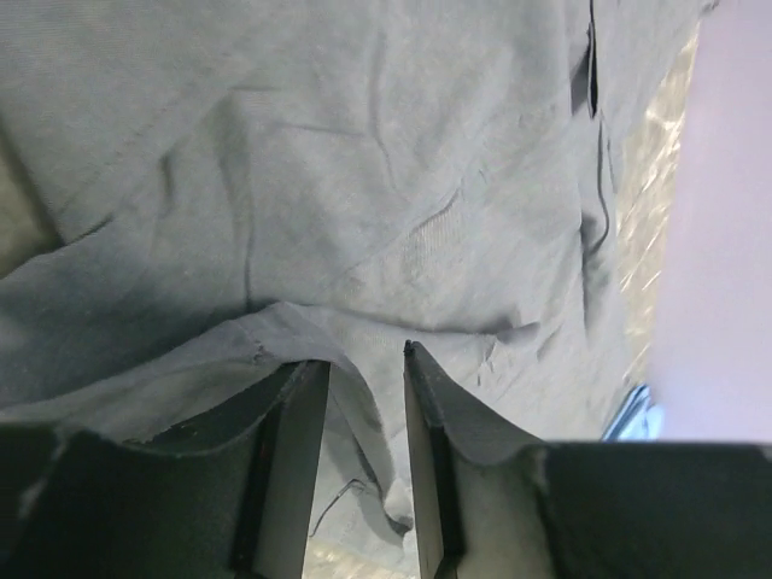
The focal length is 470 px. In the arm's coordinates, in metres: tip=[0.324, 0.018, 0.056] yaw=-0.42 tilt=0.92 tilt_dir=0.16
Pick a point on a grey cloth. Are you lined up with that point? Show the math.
Grey cloth: pixel (274, 181)
Going straight down, the gripper lands at: (305, 318)
Offset right in the image: about -0.005 m
Offset up in the image: about 0.048 m
Image right, in the arm's axes = (cos(yaw), sin(yaw)) = (cos(-0.42), sin(-0.42)) = (0.913, -0.408)
Image up, in the arm's axes = (-sin(yaw), cos(yaw)) = (0.408, 0.913)
Move = offset right * image right + offset up * image up = -0.005 * (0.913, -0.408) + 0.048 * (0.408, 0.913) = (0.015, 0.046) m
Goal = tip + move = (0.324, 0.018) + (0.015, 0.046) = (0.339, 0.064) m
Length of the move = sqrt(0.015^2 + 0.046^2) = 0.048 m
Lined up (within 0.02 m)? 0.048 >= 0.02, so no
